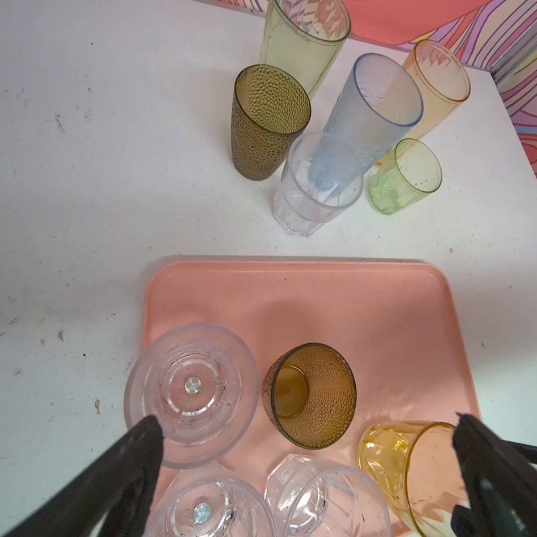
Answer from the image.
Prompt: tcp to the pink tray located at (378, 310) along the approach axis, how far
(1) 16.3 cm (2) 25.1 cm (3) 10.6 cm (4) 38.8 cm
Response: 2

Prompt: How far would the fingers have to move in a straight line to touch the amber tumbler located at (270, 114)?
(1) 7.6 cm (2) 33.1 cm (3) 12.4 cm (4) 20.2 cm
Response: 2

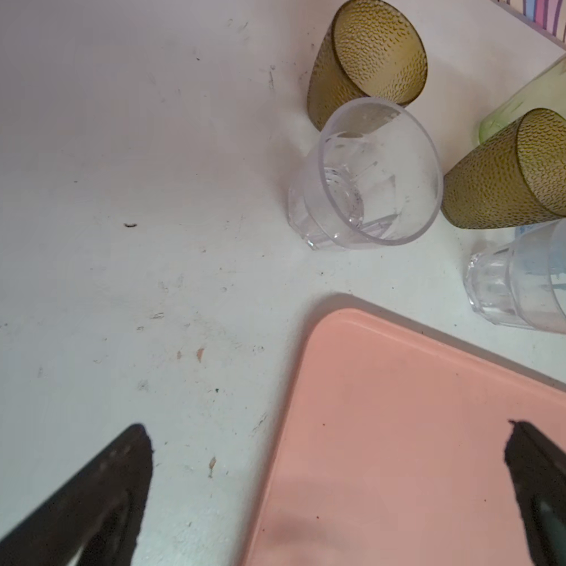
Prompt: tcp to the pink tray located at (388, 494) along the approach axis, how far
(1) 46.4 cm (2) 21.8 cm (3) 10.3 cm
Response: 3

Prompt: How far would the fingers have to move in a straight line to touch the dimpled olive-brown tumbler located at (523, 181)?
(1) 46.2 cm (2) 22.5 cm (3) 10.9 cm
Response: 2

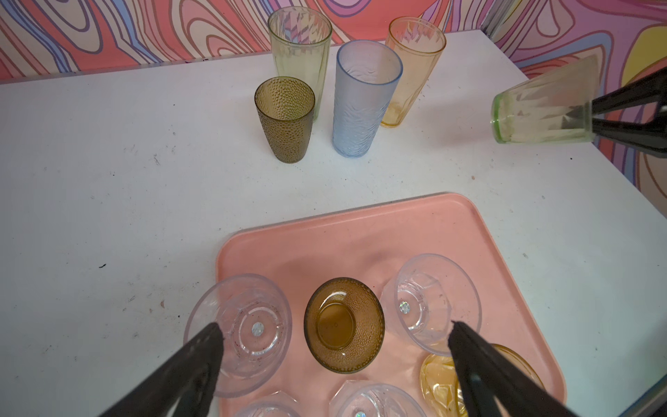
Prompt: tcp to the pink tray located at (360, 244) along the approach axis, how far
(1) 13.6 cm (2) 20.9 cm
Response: 2

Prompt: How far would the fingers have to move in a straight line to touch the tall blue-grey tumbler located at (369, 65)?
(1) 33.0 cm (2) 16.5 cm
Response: 1

